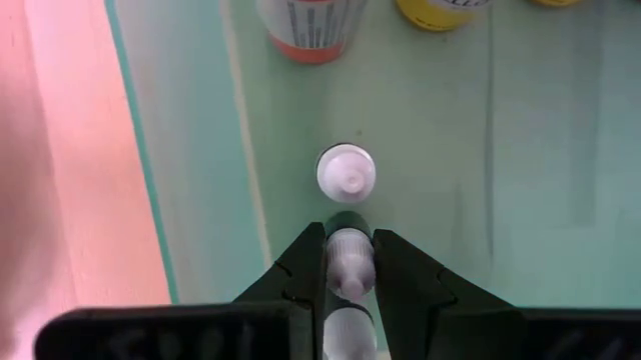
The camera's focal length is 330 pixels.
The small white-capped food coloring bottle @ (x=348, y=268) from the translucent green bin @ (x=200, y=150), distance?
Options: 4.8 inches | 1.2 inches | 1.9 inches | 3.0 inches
3.0 inches
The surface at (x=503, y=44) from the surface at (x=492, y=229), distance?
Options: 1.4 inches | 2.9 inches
2.9 inches
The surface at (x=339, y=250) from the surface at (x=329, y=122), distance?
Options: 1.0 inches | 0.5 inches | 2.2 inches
2.2 inches
